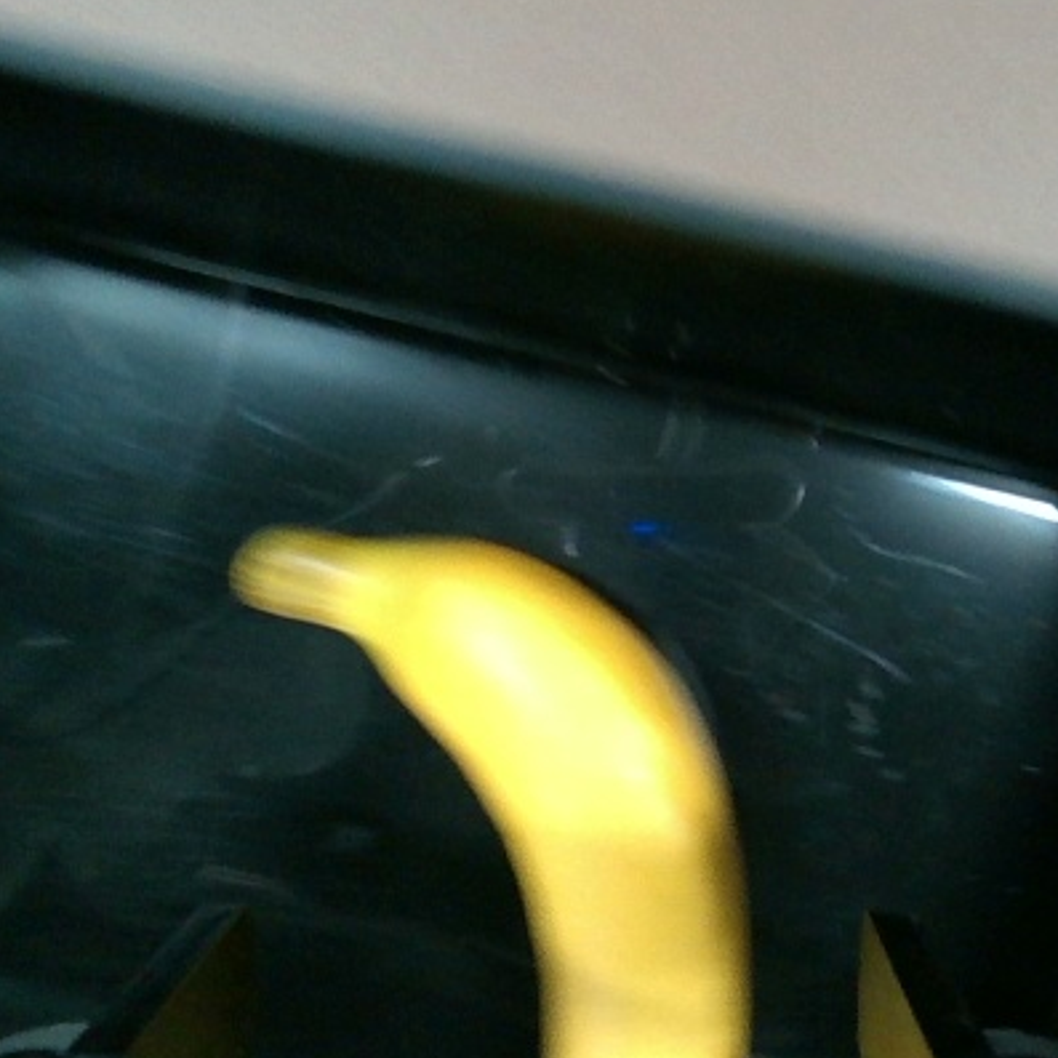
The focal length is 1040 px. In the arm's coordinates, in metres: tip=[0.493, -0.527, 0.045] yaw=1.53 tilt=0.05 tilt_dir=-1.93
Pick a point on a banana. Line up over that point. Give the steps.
Banana: pixel (587, 832)
Where the gripper would land: (563, 939)
Error right in the image ~ 0.004 m
Error up in the image ~ 0.019 m
Image right, in the arm's axes = (cos(yaw), sin(yaw)) = (cos(1.53), sin(1.53)) = (0.041, 0.999)
Image up, in the arm's axes = (-sin(yaw), cos(yaw)) = (-0.999, 0.041)
Move = error right * image right + error up * image up = 0.004 * (0.041, 0.999) + 0.019 * (-0.999, 0.041) = (-0.019, 0.005) m
Target = tip + move = (0.493, -0.527) + (-0.019, 0.005) = (0.474, -0.522) m
Distance to move = sqrt((-0.019)**2 + 0.005**2) = 0.01965 m
Lined up before moving (within 0.02 m)? 0.01965 < 0.02, so yes
